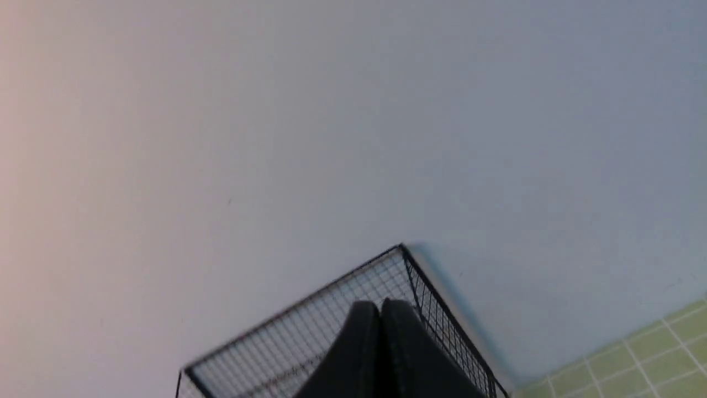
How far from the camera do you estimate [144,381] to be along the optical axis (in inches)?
27.42

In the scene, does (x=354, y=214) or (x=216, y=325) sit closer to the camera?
(x=354, y=214)

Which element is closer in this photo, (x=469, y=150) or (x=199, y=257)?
(x=469, y=150)

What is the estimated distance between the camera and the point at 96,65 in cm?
54.8

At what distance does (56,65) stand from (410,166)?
405 mm

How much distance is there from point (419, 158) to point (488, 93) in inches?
3.92

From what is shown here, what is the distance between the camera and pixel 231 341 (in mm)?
657

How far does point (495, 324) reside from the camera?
61.6 centimetres

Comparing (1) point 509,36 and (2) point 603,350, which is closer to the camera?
(1) point 509,36

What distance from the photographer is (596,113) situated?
1.733ft

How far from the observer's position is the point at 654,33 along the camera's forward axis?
49.6 centimetres

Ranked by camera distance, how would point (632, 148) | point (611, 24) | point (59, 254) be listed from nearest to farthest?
point (611, 24) < point (632, 148) < point (59, 254)

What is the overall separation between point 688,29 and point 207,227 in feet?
1.827

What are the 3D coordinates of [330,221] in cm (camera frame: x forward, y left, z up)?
(59.3, 4.0, -1.6)

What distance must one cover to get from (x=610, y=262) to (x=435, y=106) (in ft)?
0.882

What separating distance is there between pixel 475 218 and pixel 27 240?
0.555 metres

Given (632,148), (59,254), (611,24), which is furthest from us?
(59,254)

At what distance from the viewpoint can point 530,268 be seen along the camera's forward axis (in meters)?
0.588

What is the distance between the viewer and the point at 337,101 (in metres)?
0.544

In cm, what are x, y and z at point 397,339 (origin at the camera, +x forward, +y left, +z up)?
(9.4, -0.6, -2.5)

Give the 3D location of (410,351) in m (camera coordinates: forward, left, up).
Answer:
(0.090, -0.008, -0.026)

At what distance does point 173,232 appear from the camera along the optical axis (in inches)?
24.12

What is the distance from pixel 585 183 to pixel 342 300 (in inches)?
12.39
